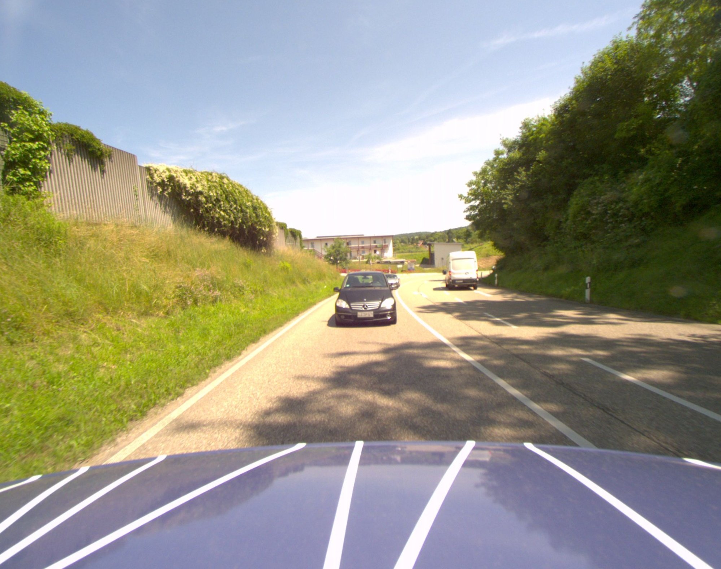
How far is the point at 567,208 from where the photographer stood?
2247cm

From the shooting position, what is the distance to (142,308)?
26.1 feet

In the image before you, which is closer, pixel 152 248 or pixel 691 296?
pixel 691 296

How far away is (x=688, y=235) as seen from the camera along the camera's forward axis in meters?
11.8

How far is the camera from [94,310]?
688 centimetres

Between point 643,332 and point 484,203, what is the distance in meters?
34.3

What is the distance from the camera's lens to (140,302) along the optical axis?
802 centimetres

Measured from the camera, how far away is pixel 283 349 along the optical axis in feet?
24.3

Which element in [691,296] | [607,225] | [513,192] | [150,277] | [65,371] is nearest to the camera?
[65,371]

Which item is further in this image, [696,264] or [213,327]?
[696,264]

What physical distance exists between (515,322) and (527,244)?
2359 centimetres

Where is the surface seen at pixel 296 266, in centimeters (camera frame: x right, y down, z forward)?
(-516, -148, 2627)

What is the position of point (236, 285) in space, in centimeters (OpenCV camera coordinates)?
(-497, 5, 1315)

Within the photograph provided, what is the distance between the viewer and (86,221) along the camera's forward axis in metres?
12.1

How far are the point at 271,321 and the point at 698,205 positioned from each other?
1804 centimetres

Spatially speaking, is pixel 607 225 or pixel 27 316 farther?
pixel 607 225

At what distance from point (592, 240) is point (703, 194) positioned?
18.8 feet

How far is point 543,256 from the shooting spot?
24469 mm

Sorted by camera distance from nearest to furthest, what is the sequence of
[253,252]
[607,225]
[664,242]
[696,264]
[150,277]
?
1. [150,277]
2. [696,264]
3. [664,242]
4. [607,225]
5. [253,252]

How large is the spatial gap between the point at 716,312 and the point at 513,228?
28.0 metres

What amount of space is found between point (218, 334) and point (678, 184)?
18.5 m

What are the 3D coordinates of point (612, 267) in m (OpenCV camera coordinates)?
(11.40, -0.77, 14.90)

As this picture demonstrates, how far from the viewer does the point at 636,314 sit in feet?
33.3
